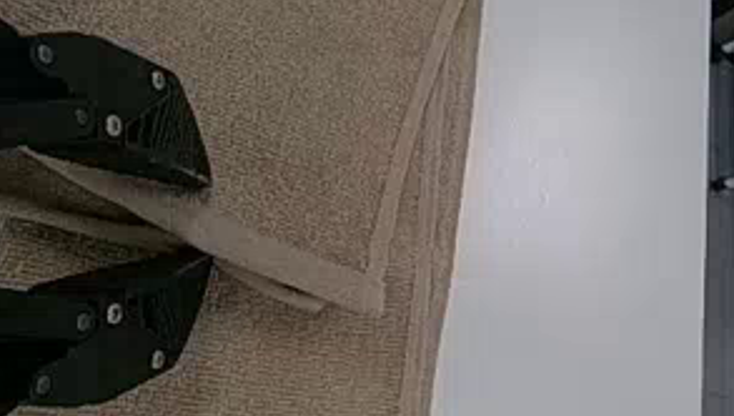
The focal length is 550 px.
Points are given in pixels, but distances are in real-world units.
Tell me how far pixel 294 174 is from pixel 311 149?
0.015 meters

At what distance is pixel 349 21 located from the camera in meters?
0.258

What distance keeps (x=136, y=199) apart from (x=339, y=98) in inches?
3.79

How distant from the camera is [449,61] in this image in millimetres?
279

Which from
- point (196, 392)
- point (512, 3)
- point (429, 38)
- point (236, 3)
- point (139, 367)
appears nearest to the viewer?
point (139, 367)

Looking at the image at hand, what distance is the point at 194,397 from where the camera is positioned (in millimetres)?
198

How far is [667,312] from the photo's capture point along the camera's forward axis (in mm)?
309

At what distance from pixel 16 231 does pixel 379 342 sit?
140mm

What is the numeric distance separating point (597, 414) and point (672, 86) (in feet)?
0.766

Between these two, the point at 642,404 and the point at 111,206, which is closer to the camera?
the point at 111,206

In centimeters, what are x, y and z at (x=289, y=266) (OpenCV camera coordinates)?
(-2.9, 2.3, 21.1)

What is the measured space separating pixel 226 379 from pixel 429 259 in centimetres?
9.9

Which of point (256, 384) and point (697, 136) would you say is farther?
point (697, 136)

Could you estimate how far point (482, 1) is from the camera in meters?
0.306

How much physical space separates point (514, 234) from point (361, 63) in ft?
0.383

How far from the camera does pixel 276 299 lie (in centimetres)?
21.6

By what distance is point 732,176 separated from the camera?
1648 mm

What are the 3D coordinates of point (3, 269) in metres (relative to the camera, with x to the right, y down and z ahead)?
(-0.123, 0.021, 0.190)

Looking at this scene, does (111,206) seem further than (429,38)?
No

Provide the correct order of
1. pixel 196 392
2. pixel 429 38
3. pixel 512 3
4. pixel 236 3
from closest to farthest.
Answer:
1. pixel 196 392
2. pixel 236 3
3. pixel 429 38
4. pixel 512 3

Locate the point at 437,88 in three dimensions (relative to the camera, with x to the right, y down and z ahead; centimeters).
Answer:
(3.5, -5.9, 27.1)

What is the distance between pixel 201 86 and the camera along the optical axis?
8.68 inches

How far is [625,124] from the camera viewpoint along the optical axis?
0.338 meters
